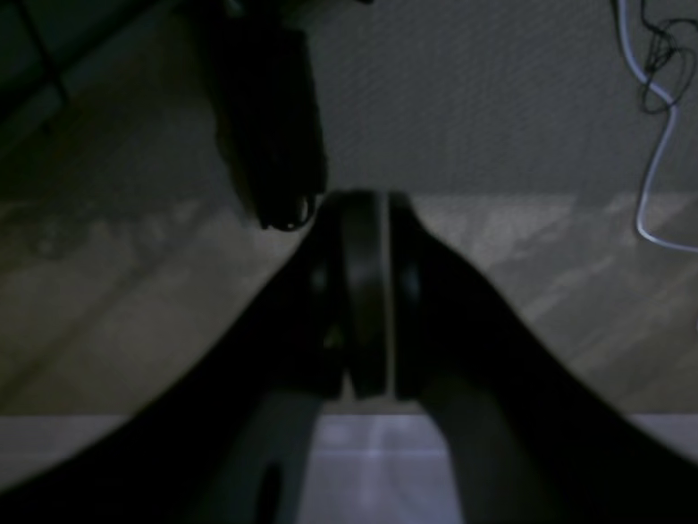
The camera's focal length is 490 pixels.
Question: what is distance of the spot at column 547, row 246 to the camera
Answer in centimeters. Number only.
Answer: 82.4

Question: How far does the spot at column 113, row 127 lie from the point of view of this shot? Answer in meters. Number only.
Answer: 0.708

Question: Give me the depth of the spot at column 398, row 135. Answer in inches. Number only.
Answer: 27.7

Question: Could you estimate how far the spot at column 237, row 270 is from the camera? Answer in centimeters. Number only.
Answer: 85.7

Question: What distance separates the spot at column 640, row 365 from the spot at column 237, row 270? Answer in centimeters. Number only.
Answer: 85.9

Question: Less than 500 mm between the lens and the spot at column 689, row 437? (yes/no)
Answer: no

